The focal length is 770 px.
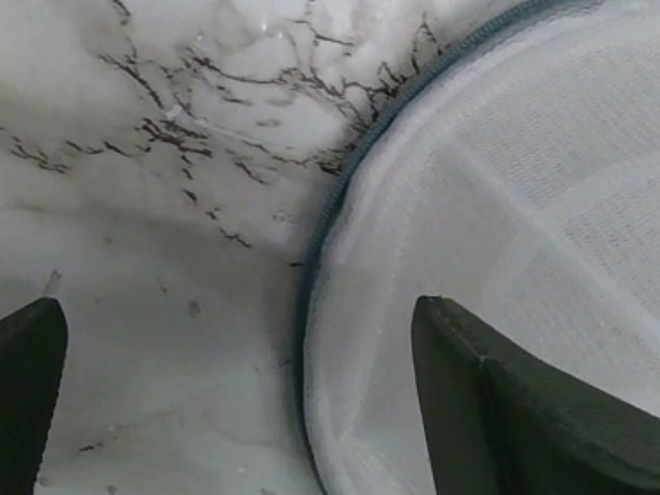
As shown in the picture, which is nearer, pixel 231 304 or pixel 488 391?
pixel 488 391

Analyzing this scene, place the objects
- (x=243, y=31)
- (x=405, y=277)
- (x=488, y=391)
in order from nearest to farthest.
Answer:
(x=488, y=391), (x=243, y=31), (x=405, y=277)

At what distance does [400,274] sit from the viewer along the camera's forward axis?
17.0 cm

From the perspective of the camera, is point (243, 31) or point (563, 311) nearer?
point (243, 31)

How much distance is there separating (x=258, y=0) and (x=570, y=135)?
7.2 centimetres

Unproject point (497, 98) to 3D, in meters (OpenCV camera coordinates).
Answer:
(0.035, -0.032, 0.164)

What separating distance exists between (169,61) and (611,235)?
10.1 centimetres

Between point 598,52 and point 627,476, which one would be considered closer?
point 627,476

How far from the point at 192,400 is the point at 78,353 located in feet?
0.089

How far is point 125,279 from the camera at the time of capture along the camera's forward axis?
15.7cm

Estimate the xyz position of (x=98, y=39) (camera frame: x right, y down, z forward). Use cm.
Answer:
(-4.4, -3.9, 14.1)

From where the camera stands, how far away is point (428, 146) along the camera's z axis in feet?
0.539

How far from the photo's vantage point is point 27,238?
5.82 inches

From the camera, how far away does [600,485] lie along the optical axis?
0.071 m

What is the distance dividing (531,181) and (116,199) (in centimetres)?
8.7

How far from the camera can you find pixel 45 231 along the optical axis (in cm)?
14.9

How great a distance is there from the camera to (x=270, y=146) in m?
0.158

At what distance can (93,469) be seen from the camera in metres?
0.167

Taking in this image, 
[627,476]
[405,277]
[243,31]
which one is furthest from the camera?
[405,277]

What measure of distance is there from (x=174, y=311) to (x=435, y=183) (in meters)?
0.062

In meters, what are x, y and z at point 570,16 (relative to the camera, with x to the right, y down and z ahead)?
(0.050, -0.049, 0.163)

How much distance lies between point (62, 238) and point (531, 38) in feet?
0.345

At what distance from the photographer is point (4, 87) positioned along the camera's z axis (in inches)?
5.45
